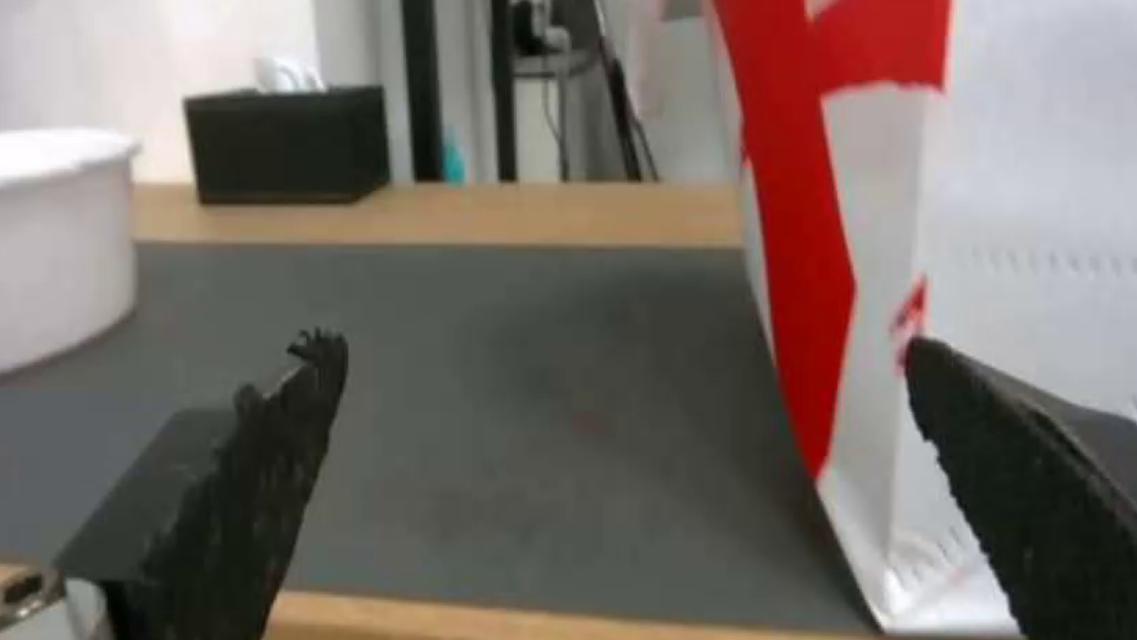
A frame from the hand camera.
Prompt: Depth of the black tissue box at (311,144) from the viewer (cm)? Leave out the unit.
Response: 78.9

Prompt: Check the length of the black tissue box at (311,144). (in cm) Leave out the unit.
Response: 22.6

